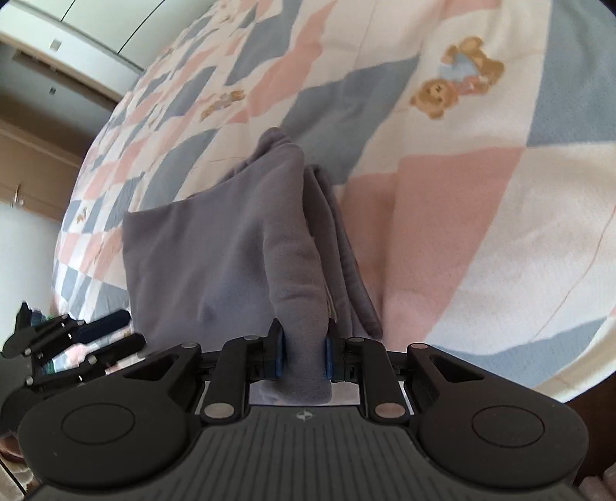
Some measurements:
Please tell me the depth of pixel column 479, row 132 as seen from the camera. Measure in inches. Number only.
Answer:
5.2
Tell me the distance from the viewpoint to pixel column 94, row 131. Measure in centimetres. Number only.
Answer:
263.6
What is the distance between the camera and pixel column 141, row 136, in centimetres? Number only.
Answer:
59.8
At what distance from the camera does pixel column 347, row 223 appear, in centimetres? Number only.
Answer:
19.8
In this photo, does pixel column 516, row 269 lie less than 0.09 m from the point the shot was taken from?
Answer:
No
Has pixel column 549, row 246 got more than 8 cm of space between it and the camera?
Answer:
Yes
